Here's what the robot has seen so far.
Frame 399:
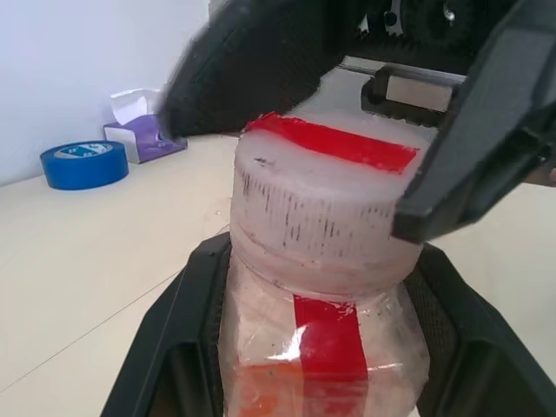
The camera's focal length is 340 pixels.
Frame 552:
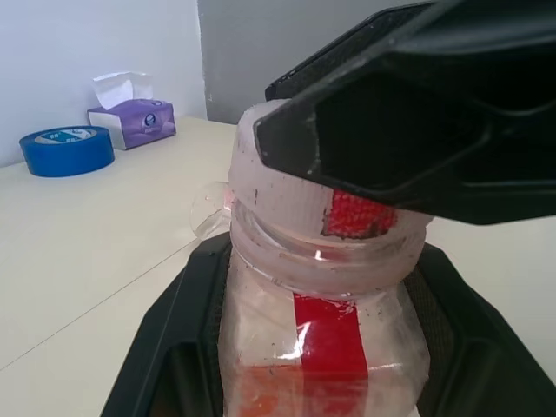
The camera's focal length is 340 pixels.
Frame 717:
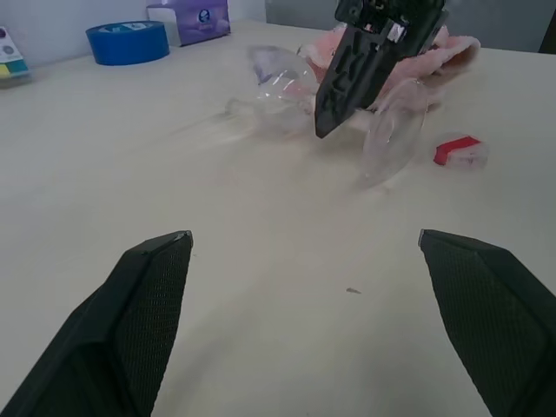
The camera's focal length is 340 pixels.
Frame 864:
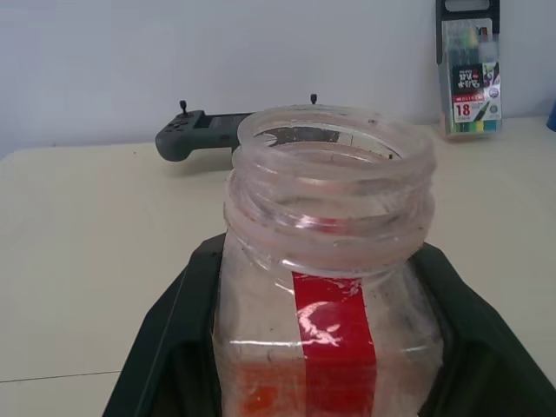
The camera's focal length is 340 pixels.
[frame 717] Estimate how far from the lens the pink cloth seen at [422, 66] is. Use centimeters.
32.8 centimetres
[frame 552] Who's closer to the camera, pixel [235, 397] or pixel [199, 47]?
pixel [235, 397]
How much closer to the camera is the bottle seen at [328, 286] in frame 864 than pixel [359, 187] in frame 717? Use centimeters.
15.4 centimetres
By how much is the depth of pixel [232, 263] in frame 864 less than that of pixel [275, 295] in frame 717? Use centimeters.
8.3 centimetres
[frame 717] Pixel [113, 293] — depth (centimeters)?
6.6 centimetres
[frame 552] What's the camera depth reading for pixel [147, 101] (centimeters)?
63.4 centimetres
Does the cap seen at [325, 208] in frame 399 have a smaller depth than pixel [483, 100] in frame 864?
yes
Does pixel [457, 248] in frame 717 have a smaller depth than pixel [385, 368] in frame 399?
no
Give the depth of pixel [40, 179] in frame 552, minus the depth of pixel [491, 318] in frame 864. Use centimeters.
41.7 centimetres
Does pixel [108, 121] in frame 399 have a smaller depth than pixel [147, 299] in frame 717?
no
